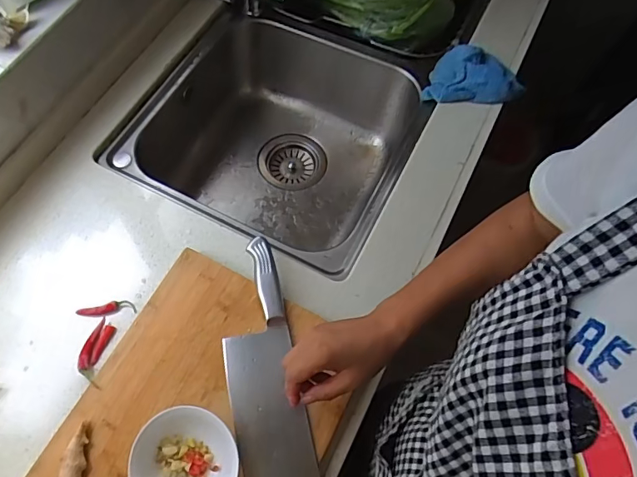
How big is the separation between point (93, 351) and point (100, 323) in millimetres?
38

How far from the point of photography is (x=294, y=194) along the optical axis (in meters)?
0.941

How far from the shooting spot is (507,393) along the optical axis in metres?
0.290

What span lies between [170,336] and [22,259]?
25.3 cm

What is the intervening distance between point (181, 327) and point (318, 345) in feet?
0.651

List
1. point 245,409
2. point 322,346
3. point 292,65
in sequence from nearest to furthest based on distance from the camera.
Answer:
point 322,346 → point 245,409 → point 292,65

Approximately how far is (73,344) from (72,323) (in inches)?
1.13

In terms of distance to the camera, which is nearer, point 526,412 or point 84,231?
point 526,412

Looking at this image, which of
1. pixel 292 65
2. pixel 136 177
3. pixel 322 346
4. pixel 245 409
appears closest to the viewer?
pixel 322 346

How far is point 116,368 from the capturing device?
527 mm

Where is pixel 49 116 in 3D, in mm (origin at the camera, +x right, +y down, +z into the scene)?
(-417, -189, 670)

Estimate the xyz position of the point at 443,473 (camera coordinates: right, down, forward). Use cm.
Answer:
(8.7, 16.9, 34.7)

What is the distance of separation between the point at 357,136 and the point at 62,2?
0.596 meters

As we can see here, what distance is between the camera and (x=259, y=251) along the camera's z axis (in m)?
0.596

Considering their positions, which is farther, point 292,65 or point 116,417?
point 292,65

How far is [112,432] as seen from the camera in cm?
49.4

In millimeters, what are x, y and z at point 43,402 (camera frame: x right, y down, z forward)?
(-336, 202, 519)

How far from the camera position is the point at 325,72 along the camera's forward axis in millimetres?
963

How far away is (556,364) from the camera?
10.99 inches

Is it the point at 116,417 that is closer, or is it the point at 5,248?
the point at 116,417

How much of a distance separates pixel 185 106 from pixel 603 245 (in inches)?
29.15

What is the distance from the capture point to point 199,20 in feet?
2.785

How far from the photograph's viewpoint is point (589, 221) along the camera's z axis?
32.3cm
